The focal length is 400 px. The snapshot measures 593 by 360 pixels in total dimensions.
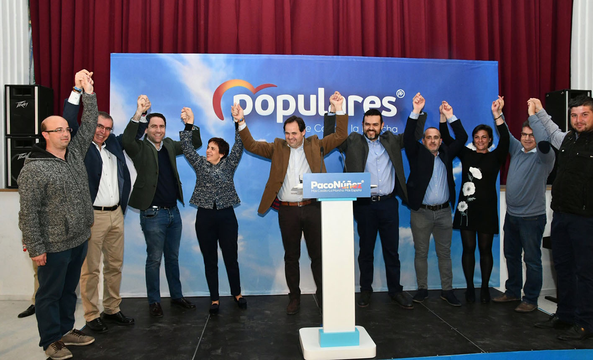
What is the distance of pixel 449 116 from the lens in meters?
3.92

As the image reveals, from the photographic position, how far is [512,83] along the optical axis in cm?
531

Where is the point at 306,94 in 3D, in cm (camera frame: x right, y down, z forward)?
(11, -89, 410)

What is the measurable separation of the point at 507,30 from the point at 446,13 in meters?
0.87

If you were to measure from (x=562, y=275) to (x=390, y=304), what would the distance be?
1.44 meters

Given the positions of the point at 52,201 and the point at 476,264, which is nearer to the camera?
the point at 52,201

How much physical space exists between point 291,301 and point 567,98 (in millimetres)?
3836

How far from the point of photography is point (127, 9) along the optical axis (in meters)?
4.97

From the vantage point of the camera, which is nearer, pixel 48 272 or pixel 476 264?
pixel 48 272

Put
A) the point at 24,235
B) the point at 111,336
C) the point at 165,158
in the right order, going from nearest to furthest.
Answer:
the point at 24,235
the point at 111,336
the point at 165,158

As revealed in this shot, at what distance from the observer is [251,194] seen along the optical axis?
13.4ft

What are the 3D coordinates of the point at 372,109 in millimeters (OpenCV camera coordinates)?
(724, -668, 3760)

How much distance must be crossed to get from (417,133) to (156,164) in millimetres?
2434

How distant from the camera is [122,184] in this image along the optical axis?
3.41 metres

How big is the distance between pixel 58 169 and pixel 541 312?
4115mm

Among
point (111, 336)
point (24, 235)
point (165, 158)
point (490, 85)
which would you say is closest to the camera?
point (24, 235)

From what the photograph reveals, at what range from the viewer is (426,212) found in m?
3.84

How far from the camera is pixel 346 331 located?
271 cm

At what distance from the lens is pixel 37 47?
498 cm

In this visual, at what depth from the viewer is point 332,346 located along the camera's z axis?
8.83ft

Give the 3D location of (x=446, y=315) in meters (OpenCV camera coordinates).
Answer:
(1.32, 1.19, 3.47)

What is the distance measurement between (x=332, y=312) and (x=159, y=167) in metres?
2.02

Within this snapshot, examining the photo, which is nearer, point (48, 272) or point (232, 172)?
point (48, 272)
